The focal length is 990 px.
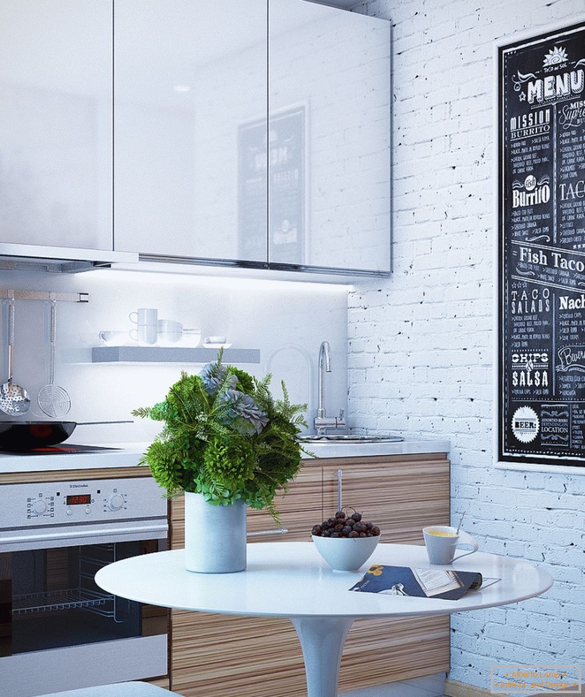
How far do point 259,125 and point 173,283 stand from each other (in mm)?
718

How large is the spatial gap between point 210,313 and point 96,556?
130cm

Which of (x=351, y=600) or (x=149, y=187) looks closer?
(x=351, y=600)

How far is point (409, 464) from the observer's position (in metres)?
3.86

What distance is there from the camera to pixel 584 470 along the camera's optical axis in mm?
3451

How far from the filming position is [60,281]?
3.71 metres

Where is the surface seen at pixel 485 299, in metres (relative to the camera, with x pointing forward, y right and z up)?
(3.87, 0.75, 0.19)

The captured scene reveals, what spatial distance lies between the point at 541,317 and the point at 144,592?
2255 mm

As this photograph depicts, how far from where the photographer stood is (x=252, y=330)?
425cm

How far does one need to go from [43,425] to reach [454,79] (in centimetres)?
213

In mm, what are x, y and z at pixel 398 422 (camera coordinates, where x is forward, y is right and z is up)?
(4254, 454, -316)

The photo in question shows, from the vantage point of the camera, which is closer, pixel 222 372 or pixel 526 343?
pixel 222 372

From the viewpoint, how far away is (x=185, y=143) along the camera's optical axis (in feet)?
12.2

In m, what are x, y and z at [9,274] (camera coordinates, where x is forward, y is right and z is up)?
(3.59, -1.02, 0.27)

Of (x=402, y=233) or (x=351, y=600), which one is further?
(x=402, y=233)

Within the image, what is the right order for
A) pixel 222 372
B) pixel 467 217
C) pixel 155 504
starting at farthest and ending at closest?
pixel 467 217 → pixel 155 504 → pixel 222 372

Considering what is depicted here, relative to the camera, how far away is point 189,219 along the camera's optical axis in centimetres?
371

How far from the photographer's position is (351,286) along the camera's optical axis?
4570mm

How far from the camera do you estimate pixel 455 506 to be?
3.98 meters

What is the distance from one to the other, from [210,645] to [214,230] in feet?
4.98

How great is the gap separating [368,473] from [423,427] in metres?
0.50

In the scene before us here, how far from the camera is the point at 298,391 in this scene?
14.4 feet

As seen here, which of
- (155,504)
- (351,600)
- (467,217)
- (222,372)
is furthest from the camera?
(467,217)
